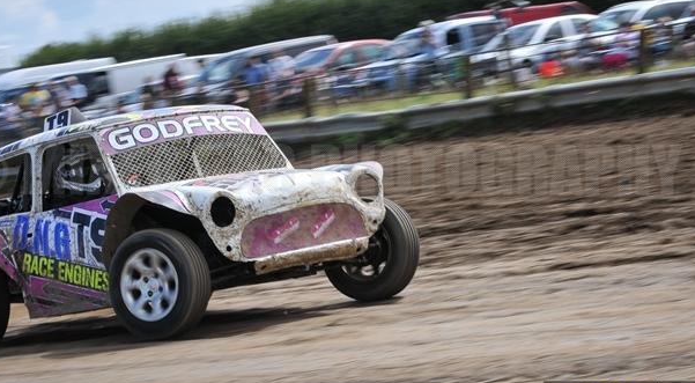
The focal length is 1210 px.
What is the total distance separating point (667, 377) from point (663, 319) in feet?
4.69

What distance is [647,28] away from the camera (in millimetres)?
16808

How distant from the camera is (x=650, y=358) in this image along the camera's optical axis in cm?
590

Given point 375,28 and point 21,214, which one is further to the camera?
point 375,28

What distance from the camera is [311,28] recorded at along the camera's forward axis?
39610mm

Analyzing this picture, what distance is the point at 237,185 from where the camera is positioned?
26.5 feet

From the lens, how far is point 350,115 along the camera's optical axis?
732 inches

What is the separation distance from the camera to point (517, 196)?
44.3 ft

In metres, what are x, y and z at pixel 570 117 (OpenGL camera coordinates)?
(3.03, 1.01, -16.54)

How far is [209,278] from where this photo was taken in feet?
25.8

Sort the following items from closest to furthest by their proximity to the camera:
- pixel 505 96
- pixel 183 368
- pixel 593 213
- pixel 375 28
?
pixel 183 368 < pixel 593 213 < pixel 505 96 < pixel 375 28

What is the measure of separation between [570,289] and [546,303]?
64cm

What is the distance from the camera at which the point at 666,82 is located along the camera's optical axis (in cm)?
1615

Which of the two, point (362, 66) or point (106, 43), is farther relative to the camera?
point (106, 43)

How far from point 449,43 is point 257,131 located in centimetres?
1423

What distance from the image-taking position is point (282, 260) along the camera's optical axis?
26.4 ft

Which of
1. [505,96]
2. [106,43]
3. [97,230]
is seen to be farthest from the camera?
[106,43]

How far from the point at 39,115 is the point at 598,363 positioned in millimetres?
17634

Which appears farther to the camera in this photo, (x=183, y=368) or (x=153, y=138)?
(x=153, y=138)

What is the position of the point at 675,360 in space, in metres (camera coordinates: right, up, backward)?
(1.56, -0.80, -5.80)

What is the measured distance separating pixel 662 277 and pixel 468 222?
13.9 feet

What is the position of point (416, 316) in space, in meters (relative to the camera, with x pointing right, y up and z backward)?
(0.46, -0.83, -8.05)

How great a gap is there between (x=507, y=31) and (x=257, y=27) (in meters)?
19.9
